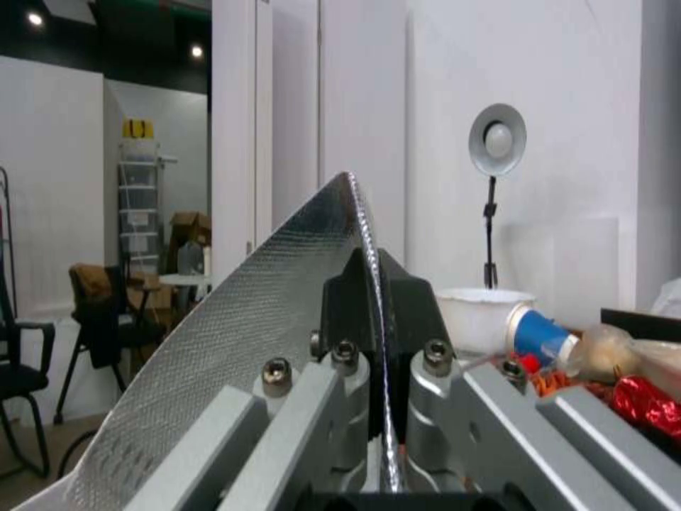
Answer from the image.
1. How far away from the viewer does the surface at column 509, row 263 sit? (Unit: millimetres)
1082mm, roughly.
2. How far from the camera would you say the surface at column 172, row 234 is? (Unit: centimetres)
About 448.6cm.
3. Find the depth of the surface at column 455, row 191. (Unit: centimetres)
It's 128.9cm away.
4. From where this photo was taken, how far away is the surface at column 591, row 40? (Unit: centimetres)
Close to 86.6cm.
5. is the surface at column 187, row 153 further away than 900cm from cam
No.
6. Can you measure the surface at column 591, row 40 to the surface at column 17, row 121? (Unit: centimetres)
approx 399.6cm
